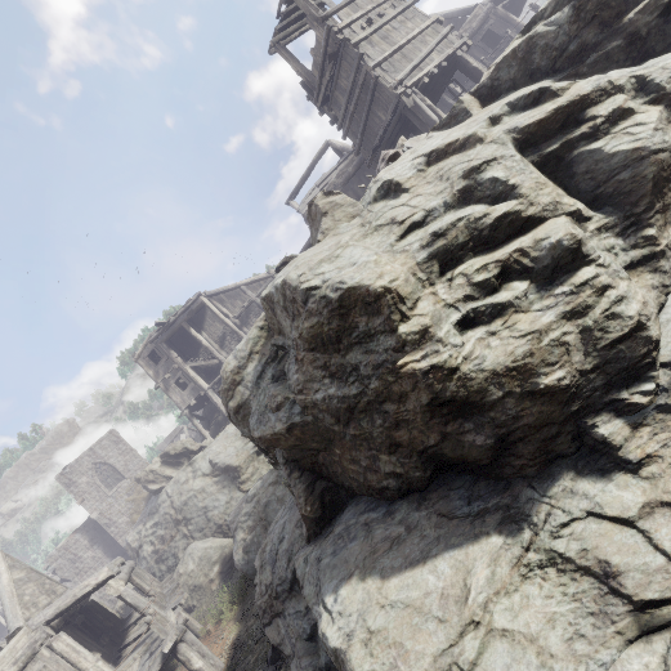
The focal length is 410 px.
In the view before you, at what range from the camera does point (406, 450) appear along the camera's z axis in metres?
5.19

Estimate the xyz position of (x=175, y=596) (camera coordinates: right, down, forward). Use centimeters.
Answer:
(-624, 1021, 1562)

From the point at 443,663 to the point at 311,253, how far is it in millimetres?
4945

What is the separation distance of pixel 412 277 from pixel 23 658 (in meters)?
15.9

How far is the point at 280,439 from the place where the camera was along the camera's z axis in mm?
6331

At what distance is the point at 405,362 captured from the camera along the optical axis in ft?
14.7

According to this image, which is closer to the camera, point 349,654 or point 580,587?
point 580,587

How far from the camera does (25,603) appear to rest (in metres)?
13.8

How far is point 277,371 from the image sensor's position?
662 centimetres

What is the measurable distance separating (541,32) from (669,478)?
6.34 metres

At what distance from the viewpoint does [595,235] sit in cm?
494

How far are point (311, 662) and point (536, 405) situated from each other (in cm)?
628

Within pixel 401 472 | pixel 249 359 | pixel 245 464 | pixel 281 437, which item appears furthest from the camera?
pixel 245 464

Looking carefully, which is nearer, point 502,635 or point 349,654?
point 502,635

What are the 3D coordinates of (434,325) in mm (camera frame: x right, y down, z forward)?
(1060, -107, 4469)

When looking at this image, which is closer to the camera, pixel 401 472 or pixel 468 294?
pixel 468 294

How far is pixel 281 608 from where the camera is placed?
8324mm

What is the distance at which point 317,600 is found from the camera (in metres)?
5.31

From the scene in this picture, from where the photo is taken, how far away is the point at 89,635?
48.0ft

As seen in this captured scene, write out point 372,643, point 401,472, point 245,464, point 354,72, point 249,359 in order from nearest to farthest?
point 372,643 → point 401,472 → point 249,359 → point 354,72 → point 245,464

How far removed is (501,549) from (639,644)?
128cm

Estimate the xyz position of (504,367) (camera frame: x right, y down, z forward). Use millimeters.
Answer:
(1757, 340, 4359)

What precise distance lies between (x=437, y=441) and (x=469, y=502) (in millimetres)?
942
